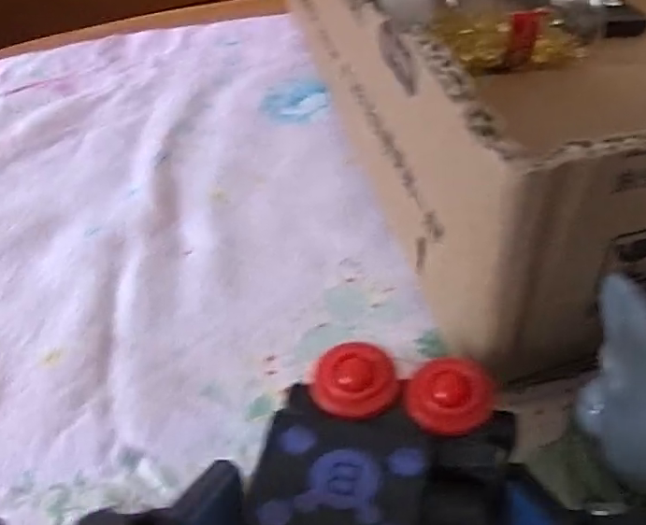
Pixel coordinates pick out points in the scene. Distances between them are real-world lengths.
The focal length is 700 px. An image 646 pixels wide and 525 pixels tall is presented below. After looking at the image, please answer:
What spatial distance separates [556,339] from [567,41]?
0.500ft

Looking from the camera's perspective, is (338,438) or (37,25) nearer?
(338,438)

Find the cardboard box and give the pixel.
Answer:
(567, 171)

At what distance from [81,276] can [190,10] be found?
0.207m

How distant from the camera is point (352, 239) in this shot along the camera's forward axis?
0.740 ft

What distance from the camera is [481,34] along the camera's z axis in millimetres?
250

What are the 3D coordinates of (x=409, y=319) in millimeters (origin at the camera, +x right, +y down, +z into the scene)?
(25, 16, 198)

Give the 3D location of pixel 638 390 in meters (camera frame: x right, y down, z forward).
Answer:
(0.065, 0.026, 0.133)

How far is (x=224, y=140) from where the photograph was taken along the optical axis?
270mm

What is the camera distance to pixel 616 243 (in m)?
0.146

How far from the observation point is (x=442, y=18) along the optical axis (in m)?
0.244

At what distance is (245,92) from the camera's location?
0.968 ft

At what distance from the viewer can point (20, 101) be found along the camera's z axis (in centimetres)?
30.4

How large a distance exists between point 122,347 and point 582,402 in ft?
0.417

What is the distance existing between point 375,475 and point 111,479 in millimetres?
76

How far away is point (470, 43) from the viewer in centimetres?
25.2

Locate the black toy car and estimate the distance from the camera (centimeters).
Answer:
(370,479), 12.4 centimeters

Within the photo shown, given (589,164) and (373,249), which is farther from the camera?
(373,249)

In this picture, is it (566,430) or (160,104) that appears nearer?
(566,430)
